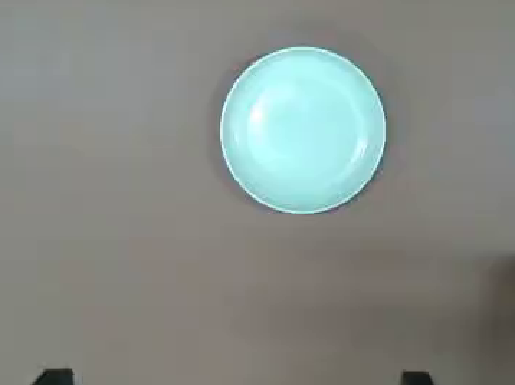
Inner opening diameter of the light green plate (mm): 178
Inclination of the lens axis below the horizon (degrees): 85
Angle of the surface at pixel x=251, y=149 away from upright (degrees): 80
